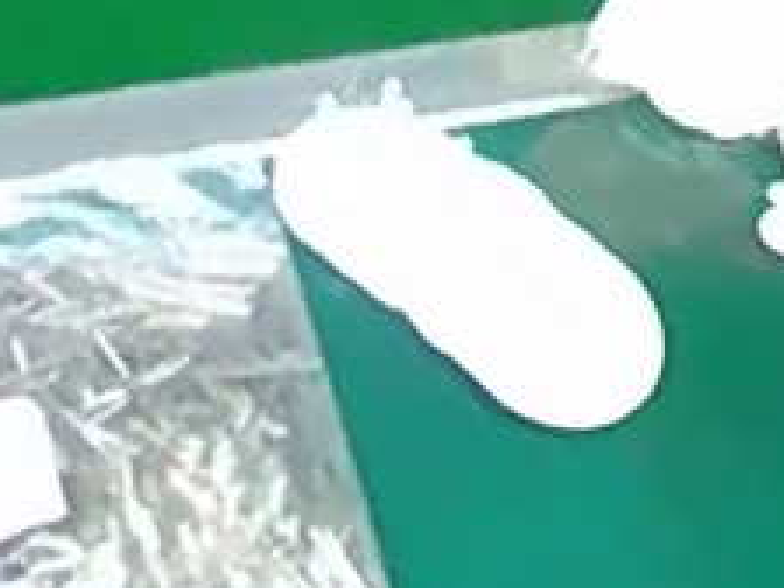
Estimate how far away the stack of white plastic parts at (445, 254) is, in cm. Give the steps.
Endpoints: (302, 123), (647, 401)
Physical size ≈ 13.9 cm
Size in the image = √((647 − 302)² + (401 − 123)²) = 443 px
Focal length ≈ 2010 px
Depth = focal length × physical size / size in the image = 2010 × 13.9 / 443 = 63.1 cm
